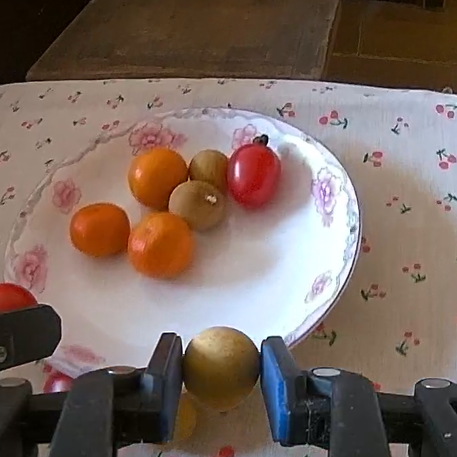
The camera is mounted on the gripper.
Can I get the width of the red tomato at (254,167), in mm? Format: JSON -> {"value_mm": 32}
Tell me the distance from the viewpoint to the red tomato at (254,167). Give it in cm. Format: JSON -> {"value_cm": 27.4}
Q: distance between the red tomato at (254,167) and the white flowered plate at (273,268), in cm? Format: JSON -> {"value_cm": 5.6}
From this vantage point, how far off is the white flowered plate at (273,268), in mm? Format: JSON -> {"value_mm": 260}
